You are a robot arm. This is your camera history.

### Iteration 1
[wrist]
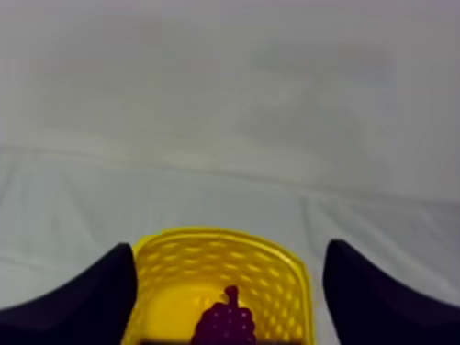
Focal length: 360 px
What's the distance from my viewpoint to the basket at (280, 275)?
14.6 inches
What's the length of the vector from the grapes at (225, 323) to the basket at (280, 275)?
3.1 inches

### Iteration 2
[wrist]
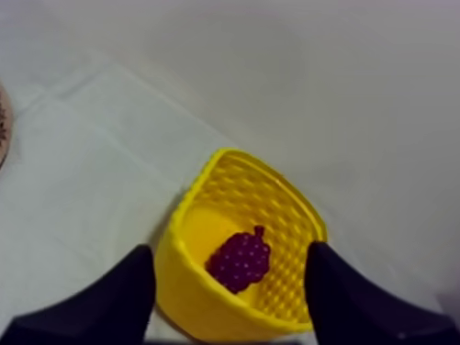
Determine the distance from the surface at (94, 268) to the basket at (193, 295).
4.6 inches
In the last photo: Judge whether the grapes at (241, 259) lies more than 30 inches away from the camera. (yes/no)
no
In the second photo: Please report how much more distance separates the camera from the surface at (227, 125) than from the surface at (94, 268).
12.0 inches
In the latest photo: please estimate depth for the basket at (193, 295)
11.5 inches
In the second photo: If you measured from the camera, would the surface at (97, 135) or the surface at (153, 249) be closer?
the surface at (153, 249)
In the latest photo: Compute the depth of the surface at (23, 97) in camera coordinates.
16.5 inches
